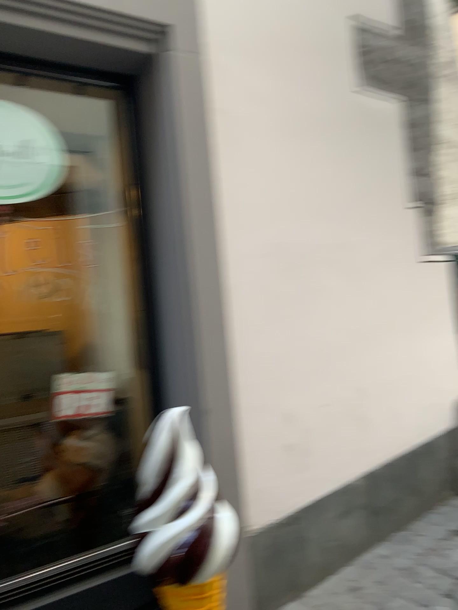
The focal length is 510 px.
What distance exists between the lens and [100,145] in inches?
106

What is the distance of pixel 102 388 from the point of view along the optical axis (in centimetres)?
194

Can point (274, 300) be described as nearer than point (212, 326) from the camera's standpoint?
No

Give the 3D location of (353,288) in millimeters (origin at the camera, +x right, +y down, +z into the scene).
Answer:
(577, -46, 2346)

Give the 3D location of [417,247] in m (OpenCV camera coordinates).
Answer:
(1.00, -0.27, 2.68)

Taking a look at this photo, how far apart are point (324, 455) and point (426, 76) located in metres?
2.08

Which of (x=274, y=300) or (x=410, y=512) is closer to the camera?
(x=274, y=300)

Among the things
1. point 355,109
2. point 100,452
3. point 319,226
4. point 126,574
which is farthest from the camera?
point 100,452

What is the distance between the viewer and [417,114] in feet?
8.91

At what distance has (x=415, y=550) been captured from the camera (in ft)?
7.09

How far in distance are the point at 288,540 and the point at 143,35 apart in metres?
1.99

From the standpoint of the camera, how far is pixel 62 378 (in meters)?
1.91

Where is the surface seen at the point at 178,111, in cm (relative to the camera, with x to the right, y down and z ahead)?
(-18, -68, 184)

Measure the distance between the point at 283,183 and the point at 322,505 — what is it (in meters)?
1.37

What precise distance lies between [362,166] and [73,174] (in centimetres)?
218

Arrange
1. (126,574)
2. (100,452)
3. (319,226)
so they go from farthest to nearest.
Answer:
(100,452) > (319,226) > (126,574)

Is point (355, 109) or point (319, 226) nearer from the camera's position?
point (319, 226)

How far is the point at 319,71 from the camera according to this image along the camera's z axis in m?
2.29

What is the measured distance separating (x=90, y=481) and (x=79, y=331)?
158cm

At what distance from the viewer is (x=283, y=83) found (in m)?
2.17

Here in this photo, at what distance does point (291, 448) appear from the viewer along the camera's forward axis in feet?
6.80

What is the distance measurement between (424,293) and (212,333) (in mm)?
1371

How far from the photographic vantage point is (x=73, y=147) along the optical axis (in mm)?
2842
